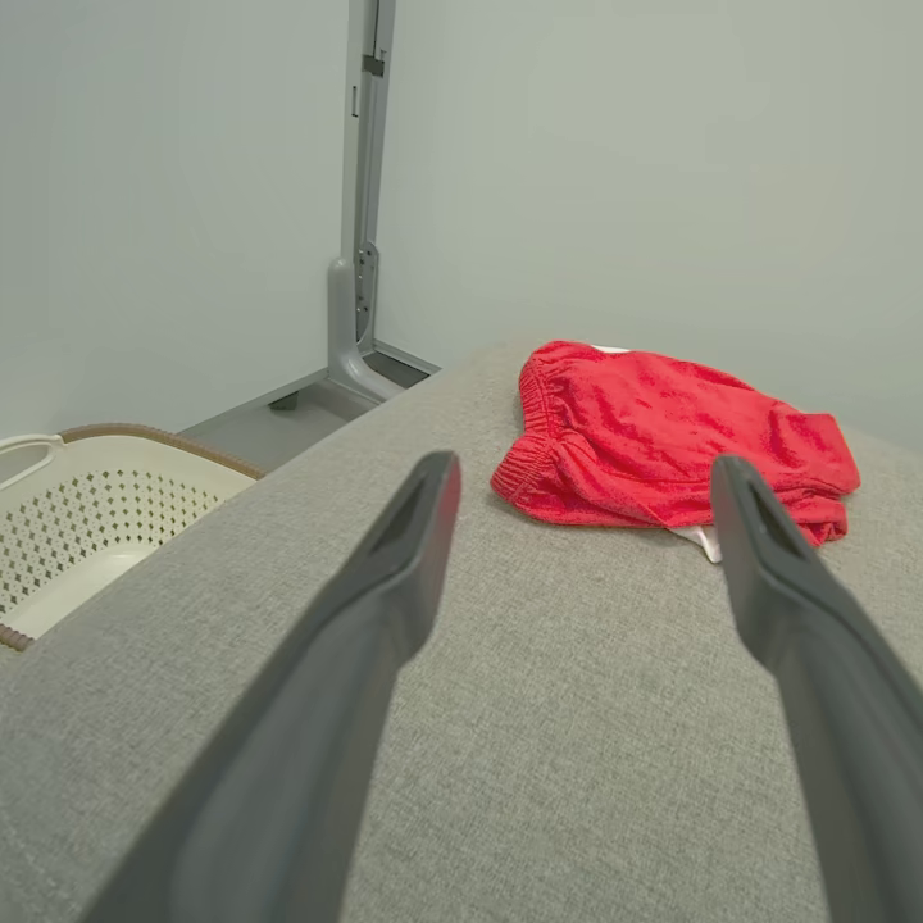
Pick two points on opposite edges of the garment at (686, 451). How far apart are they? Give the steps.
Actual size ~ 20.2 cm
Edge pixels: (523, 426), (859, 478)
Apparent size = sqrt((859 - 523)**2 + (478 - 426)**2) = 340 px
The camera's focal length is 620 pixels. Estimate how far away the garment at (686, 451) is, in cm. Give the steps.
Depth = focal length * actual size / apparent size = 620 * 20.2 / 340 = 36.8 cm
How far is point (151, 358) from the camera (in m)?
0.694
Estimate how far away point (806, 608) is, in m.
0.075
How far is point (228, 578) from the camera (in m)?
0.269
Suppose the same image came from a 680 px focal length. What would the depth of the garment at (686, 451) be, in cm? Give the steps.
Depth = focal length * actual size / apparent size = 680 * 20.2 / 340 = 40.4 cm
